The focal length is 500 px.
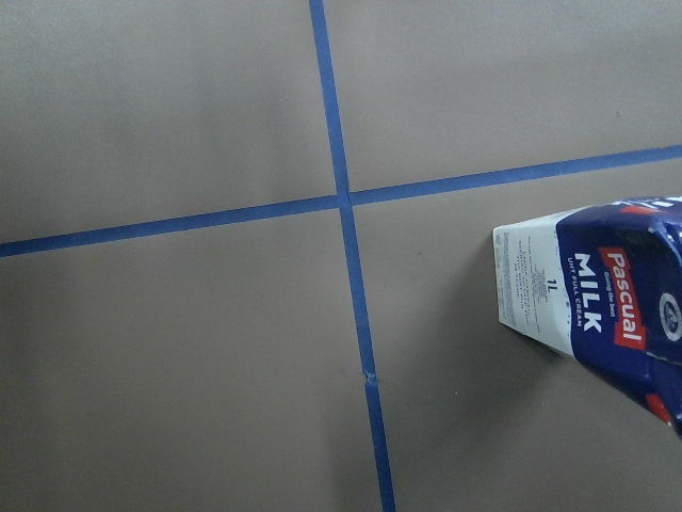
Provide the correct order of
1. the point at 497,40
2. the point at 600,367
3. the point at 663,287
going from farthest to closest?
the point at 497,40, the point at 600,367, the point at 663,287

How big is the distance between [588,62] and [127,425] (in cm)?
43.0

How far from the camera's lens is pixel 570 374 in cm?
36.5

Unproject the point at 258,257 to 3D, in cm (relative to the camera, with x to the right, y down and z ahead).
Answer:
(-6.1, -0.1, 36.5)

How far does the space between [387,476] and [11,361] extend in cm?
29.6

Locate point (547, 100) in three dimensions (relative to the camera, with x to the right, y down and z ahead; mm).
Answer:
(148, -113, 356)

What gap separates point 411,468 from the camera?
0.371 meters

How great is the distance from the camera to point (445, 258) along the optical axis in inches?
14.28

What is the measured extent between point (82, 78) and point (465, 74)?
10.92 inches

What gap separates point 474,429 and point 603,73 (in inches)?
10.81

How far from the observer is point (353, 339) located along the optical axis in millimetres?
367

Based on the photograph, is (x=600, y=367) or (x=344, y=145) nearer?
(x=600, y=367)

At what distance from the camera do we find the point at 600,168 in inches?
14.09

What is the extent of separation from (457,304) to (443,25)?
20.1cm

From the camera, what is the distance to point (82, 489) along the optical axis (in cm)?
37.5

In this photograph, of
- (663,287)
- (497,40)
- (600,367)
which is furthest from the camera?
(497,40)

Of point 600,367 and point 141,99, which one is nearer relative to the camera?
point 600,367

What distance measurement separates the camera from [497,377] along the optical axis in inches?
14.42

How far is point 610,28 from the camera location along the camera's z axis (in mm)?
352

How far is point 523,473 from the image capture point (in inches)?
14.54

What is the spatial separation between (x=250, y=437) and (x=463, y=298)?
0.189 m

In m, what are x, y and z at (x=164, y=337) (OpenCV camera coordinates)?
(-0.132, 0.058, 0.369)

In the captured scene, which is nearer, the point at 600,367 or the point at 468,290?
the point at 600,367
